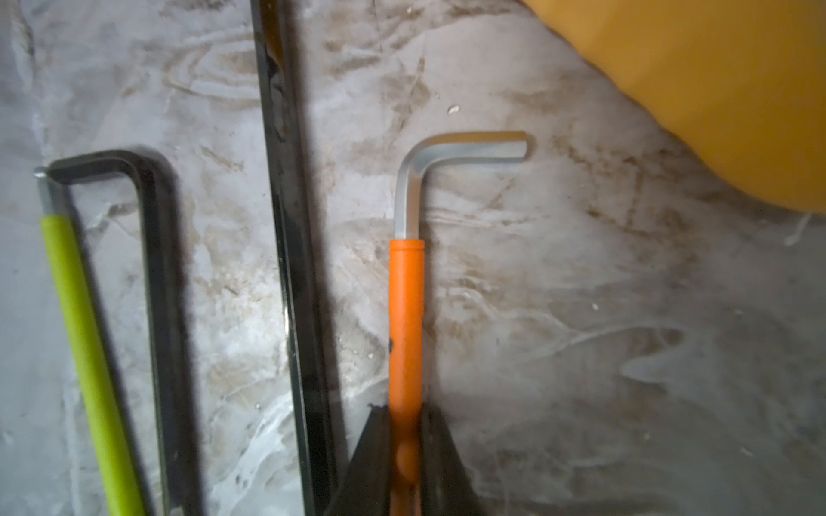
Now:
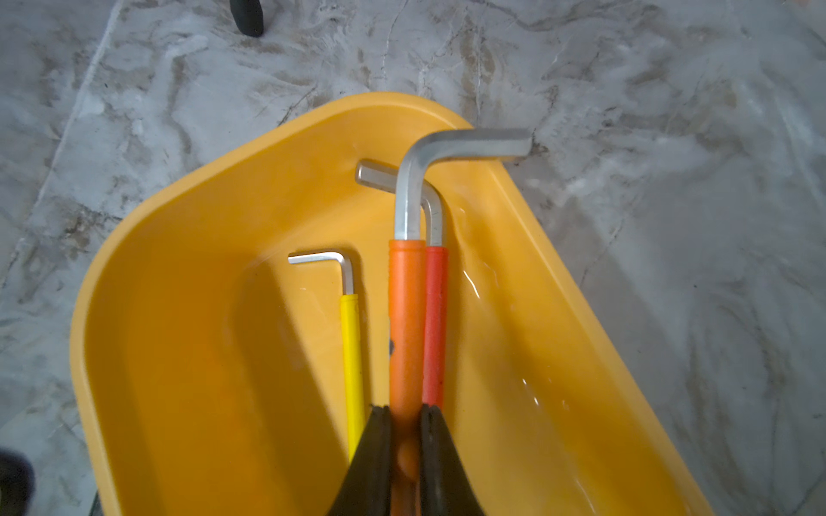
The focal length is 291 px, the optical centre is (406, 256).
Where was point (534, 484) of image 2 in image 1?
out of view
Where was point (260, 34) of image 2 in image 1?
out of view
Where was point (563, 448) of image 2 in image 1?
out of view
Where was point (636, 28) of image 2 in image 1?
out of view
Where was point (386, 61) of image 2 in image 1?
out of view
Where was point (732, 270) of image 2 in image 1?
out of view
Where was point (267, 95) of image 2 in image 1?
out of view
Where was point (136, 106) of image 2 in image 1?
out of view
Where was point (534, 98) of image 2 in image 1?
out of view
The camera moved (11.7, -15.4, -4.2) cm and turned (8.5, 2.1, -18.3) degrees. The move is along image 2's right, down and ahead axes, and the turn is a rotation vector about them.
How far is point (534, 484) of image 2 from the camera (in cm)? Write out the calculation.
Same point in image 1: out of view, so can't triangulate
Estimated depth ≈ 14.0 cm
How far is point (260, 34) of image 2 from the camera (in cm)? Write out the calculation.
Same point in image 1: out of view, so can't triangulate
Estimated depth ≈ 19.6 cm
